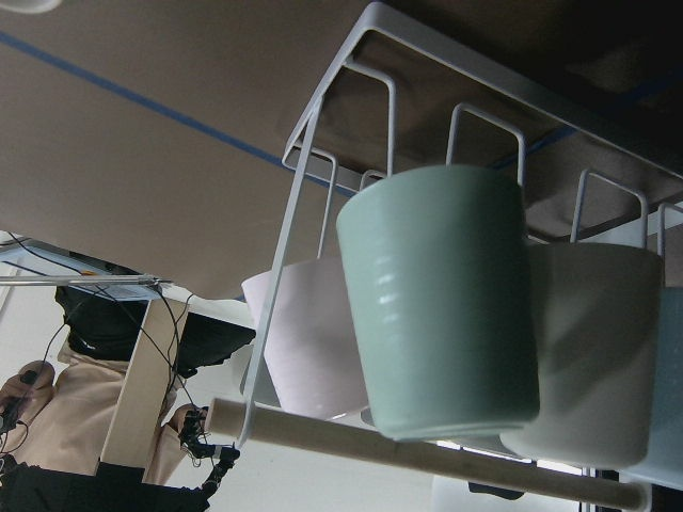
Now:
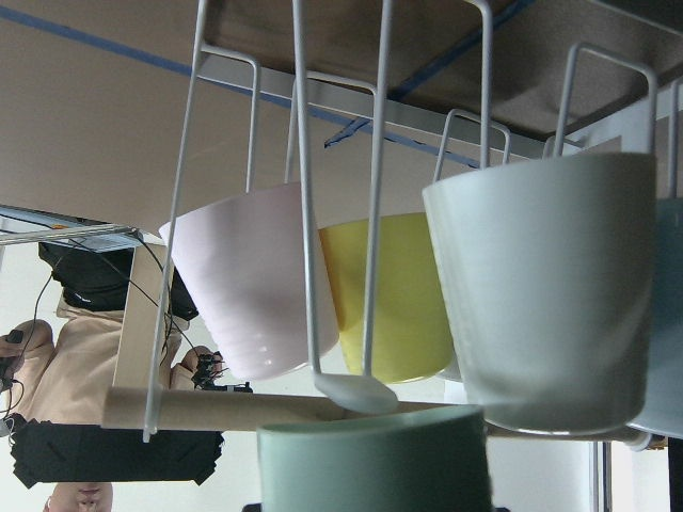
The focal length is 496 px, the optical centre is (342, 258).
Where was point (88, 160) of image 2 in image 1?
[157, 217]
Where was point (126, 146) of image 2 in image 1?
[196, 210]
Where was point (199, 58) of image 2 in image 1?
[289, 151]
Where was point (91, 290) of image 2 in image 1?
[99, 338]
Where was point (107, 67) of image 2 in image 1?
[208, 148]
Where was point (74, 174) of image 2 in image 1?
[139, 227]
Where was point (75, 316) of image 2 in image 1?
[76, 362]
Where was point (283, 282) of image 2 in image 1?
[343, 333]
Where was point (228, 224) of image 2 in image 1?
[306, 282]
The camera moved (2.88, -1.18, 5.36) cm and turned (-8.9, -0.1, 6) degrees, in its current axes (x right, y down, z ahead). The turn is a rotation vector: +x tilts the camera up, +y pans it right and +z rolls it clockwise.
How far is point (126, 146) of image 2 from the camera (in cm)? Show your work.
In image 1: (196, 210)
Lens distortion: small
Without the rotation = (196, 210) rotated by (8.9, 0.1, -6) degrees = (185, 147)
Parallax in x = 185 - 126 = 59 px
Pixels from centre = 185 - 342 = -157 px
Depth = (focal length * move right - pixels from centre * move ahead) / parallax = (496 * 2.88 - (-157) * 5.36) / 59 = (1428.48 - (-841.52)) / 59 = 2270 / 59 = 38.5 cm
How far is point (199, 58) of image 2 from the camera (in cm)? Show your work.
In image 1: (289, 151)
Lens distortion: small
Without the rotation = (289, 151) rotated by (8.9, 0.1, -6) degrees = (272, 74)
Parallax in x = 272 - 199 = 73 px
Pixels from centre = 272 - 342 = -70 px
Depth = (focal length * move right - pixels from centre * move ahead) / parallax = (496 * 2.88 - (-70) * 5.36) / 73 = (1428.48 - (-375.2)) / 73 = 1803.68 / 73 = 24.7 cm
